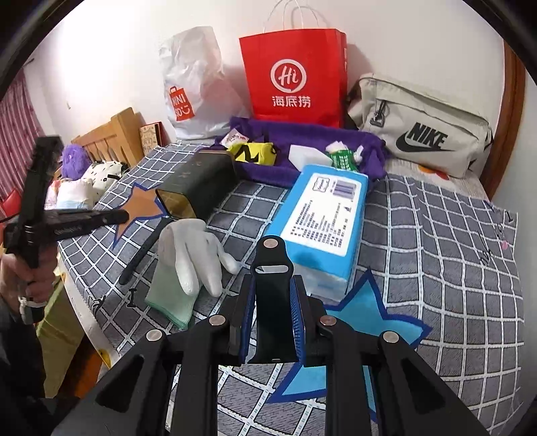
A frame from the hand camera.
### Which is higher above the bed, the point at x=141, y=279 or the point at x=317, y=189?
the point at x=317, y=189

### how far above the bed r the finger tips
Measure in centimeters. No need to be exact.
approximately 9 cm

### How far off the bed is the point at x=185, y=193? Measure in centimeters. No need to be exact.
approximately 6 cm

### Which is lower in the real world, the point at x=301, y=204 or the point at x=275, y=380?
the point at x=275, y=380

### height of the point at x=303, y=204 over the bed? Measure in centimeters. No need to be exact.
approximately 6 cm

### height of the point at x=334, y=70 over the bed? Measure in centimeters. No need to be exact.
approximately 17 cm

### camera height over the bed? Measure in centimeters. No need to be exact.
approximately 21 cm

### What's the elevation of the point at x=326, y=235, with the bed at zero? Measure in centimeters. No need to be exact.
approximately 6 cm

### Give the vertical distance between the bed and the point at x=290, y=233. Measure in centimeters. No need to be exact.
approximately 6 cm

